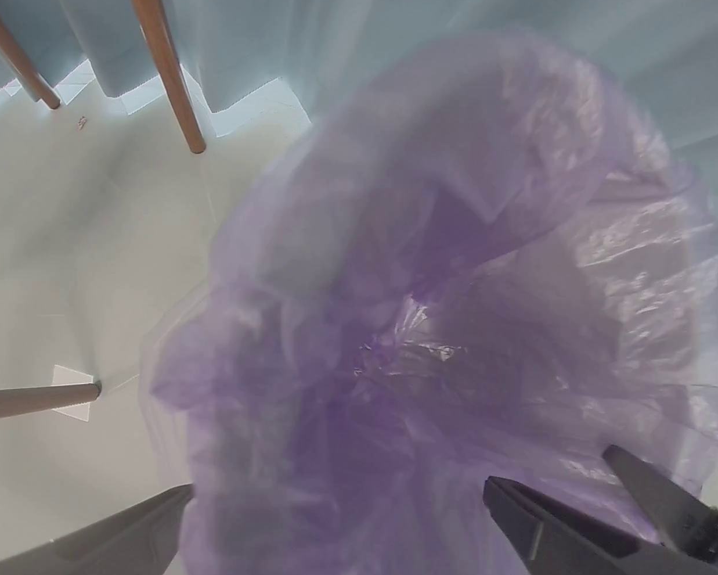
At what distance from the camera does the point at (149, 432) appear, in inches? No need to be exact. Spell it out.

Fourteen inches

distance camera the point at (93, 231)
I need it in inches. No need to be exact. Spell it out.

Fourteen inches

In this image, which is closer: the point at (204, 258) or the point at (320, 63)?

The point at (320, 63)

What's farther from the viewpoint: the point at (130, 295) or the point at (264, 100)?

The point at (264, 100)

What's the 3D distance the point at (93, 231) to the point at (154, 182), in inches? No need to be exact. Spell it out.

Five inches

Estimate the camera's range to the point at (154, 182). I need it in inches. No need to be exact. Spell it out.

Sixteen inches

Work out how far the point at (149, 432) is from the point at (204, 258). I need it in inches. No need to be exact. Spell it out.

Eleven inches

